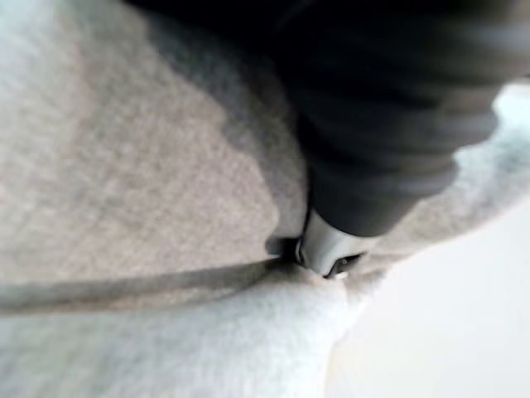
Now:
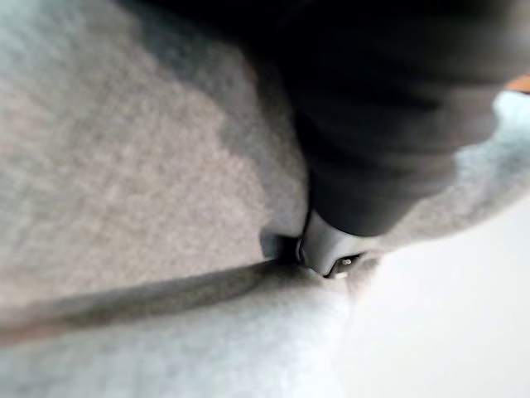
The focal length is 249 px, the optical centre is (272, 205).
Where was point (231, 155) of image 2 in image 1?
moved
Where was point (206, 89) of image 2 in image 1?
moved
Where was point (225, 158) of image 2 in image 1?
moved
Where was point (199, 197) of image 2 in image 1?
moved
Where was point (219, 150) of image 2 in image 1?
moved
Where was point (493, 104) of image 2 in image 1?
on the gripper
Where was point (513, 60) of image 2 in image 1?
on the gripper
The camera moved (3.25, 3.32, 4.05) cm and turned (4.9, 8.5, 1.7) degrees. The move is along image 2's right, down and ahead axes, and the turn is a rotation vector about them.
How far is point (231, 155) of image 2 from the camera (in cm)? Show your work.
Same point in image 1: it moved, so can't triangulate
Estimated depth ≈ 6.8 cm
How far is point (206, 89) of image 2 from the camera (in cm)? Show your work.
Same point in image 1: it moved, so can't triangulate
Estimated depth ≈ 6.1 cm
